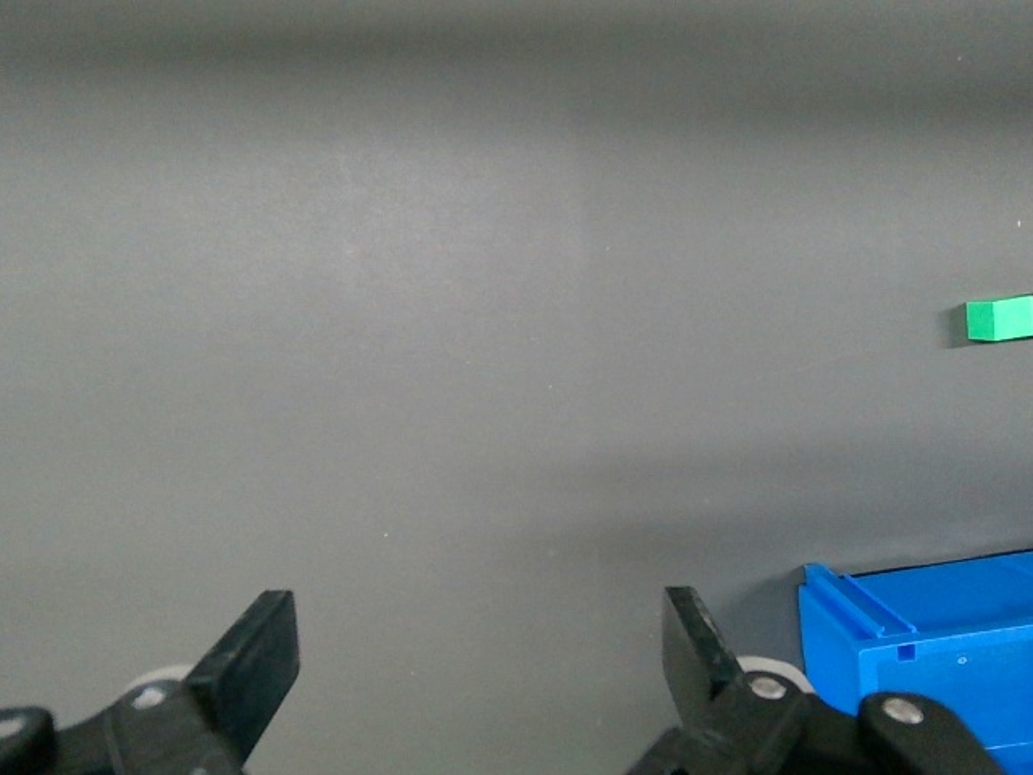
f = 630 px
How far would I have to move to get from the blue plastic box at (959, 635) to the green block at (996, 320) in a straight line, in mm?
278
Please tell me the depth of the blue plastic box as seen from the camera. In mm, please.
463
